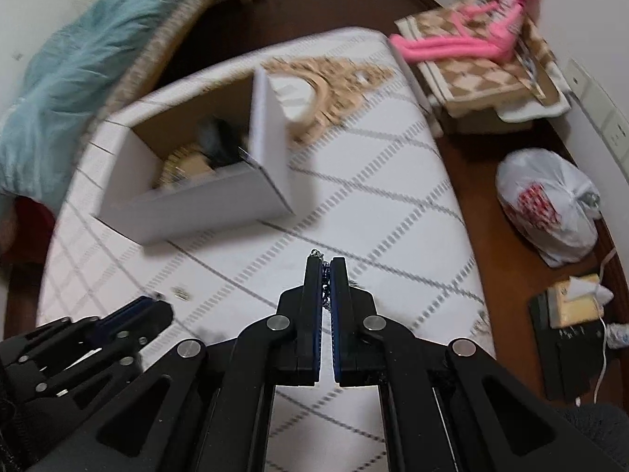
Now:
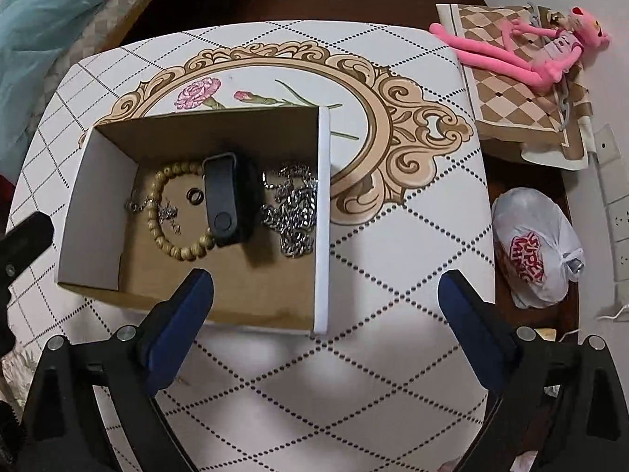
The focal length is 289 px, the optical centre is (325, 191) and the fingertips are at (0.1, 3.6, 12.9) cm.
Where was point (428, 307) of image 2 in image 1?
[379, 188]
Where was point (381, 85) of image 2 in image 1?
[321, 68]
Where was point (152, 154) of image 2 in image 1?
[166, 146]
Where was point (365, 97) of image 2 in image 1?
[310, 77]
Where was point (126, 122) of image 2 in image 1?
[146, 121]
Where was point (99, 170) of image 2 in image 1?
[131, 154]
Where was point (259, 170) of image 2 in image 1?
[238, 134]
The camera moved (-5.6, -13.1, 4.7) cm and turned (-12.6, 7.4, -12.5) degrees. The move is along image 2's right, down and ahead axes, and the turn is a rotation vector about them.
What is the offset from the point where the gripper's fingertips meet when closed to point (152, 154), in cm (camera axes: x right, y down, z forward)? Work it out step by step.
Same point in image 1: (166, 146)
Lens distortion: too large to triangulate
Depth ≈ 20.6 cm
Right of the camera ≈ -14.2 cm
Down from the camera ≈ -3.1 cm
Offset = (right, down, depth) - fingertips = (-14.2, -3.1, 20.6) - (0.1, 3.6, 12.9) = (-14.3, -6.7, 7.7) cm
Between the fingers? no
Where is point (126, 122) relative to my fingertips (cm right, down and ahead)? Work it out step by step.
Same point in image 1: (146, 121)
Lens distortion: too large to triangulate
Depth ≈ 16.4 cm
Right of the camera ≈ -13.9 cm
Down from the camera ≈ -4.9 cm
Offset = (right, down, depth) - fingertips = (-13.9, -4.9, 16.4) - (0.1, 3.6, 12.9) = (-14.0, -8.5, 3.5) cm
Between the fingers? no
